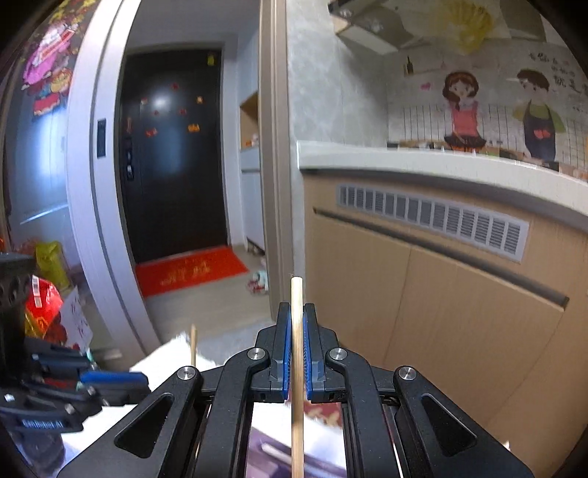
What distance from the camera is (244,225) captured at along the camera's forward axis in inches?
87.03

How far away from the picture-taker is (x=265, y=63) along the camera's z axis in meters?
0.693

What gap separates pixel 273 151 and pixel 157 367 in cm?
77.8

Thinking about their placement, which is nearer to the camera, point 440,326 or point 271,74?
point 440,326

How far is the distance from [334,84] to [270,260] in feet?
2.878

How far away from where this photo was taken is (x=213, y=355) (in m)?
0.947

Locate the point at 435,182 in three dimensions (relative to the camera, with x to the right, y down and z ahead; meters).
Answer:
(0.320, -0.153, 0.429)

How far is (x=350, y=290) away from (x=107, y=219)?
0.920 m

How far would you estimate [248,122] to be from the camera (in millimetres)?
1870

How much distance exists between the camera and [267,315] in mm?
1253

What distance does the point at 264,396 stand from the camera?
6.6 centimetres

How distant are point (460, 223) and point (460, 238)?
3.3 cm

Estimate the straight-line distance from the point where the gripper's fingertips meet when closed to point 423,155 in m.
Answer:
0.470

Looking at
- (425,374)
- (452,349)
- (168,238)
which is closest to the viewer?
(452,349)

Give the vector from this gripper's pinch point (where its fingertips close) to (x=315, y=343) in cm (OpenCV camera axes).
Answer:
(0.8, 0.4, -3.8)

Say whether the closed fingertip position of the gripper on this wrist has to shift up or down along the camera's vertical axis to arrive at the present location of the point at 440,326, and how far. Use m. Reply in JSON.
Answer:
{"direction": "down", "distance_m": 0.163}

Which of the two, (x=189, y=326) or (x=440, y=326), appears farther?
(x=189, y=326)

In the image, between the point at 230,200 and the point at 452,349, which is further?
the point at 230,200

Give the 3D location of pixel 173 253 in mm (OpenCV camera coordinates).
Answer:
(-1241, 37, 2080)

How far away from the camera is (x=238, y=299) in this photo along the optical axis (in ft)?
4.607

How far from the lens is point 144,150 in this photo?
1.639 metres

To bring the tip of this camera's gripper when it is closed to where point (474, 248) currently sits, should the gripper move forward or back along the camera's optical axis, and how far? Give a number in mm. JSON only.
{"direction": "forward", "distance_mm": 246}

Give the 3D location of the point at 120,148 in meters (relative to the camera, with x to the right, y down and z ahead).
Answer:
(-1.639, -0.950, 1.497)

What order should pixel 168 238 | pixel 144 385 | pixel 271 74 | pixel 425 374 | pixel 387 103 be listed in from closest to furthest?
pixel 144 385, pixel 425 374, pixel 271 74, pixel 387 103, pixel 168 238

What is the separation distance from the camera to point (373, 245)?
64.9cm

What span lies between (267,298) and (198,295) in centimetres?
49.5

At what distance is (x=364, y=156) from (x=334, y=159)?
0.409 feet
